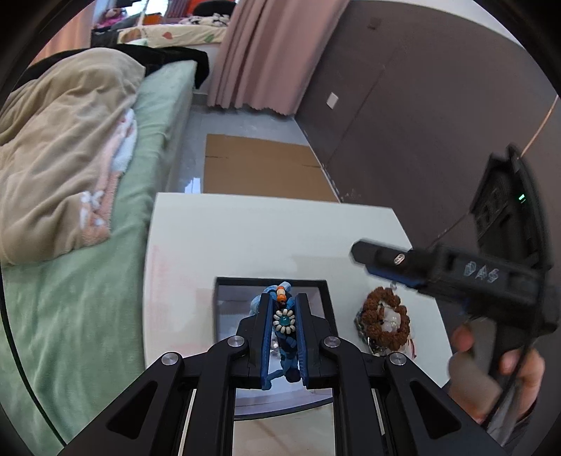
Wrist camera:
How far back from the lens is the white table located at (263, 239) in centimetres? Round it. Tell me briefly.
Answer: Estimated at 28cm.
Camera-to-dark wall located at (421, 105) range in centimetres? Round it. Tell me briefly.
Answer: 58cm or so.
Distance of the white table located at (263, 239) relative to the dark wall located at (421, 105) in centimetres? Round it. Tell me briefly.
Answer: Around 83cm, point to point.
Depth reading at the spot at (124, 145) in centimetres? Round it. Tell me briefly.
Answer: Somewhere near 28cm.
